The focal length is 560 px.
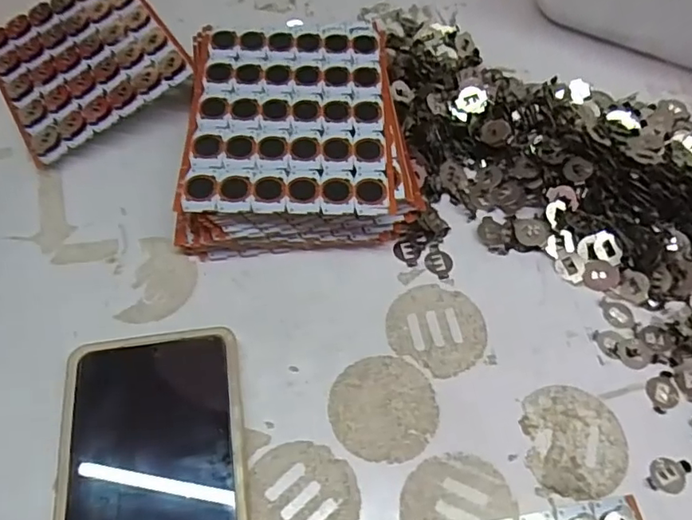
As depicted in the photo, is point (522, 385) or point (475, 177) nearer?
point (522, 385)

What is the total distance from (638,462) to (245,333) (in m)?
0.208

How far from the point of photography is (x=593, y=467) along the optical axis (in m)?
0.272

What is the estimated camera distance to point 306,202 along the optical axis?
0.971 ft

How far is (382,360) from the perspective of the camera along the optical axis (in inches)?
11.67

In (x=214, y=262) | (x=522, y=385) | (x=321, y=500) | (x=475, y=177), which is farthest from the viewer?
(x=475, y=177)

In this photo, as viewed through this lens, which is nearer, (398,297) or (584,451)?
(584,451)

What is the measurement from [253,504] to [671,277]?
0.257m

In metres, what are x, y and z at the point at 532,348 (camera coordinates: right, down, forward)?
(0.102, 0.048, 0.304)

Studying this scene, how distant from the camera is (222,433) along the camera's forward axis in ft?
0.859

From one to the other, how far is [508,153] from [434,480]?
0.214 m

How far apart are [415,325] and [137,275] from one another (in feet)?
0.524

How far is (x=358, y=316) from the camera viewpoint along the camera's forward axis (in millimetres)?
309

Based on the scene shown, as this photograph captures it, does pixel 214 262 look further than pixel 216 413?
Yes

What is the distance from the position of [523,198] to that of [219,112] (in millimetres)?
194

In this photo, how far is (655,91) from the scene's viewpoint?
41.8 cm

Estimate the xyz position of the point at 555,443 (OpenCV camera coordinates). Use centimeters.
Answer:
(10.4, 9.1, 27.7)

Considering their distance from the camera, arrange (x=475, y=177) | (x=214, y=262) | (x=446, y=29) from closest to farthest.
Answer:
(x=214, y=262) < (x=475, y=177) < (x=446, y=29)

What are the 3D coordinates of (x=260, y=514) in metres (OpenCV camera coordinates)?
(-0.039, 0.117, 0.256)

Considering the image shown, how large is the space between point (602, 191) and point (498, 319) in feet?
0.346

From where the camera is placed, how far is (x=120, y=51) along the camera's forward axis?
14.85 inches

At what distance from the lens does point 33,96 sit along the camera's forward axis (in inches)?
14.74

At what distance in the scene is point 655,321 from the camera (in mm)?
312
